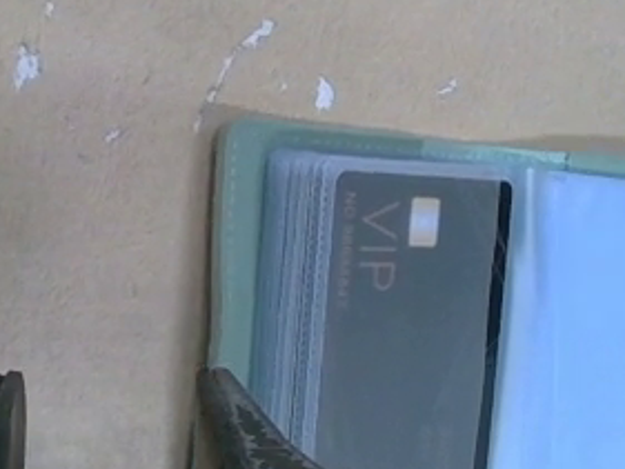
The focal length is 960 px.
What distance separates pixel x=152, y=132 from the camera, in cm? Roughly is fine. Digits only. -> 20
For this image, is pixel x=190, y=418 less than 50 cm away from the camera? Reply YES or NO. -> YES
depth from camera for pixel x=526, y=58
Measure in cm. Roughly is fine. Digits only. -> 26
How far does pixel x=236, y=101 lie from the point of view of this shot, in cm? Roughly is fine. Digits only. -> 21
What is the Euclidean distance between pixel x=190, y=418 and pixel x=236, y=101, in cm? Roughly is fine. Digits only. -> 7
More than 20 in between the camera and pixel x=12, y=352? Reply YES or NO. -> NO
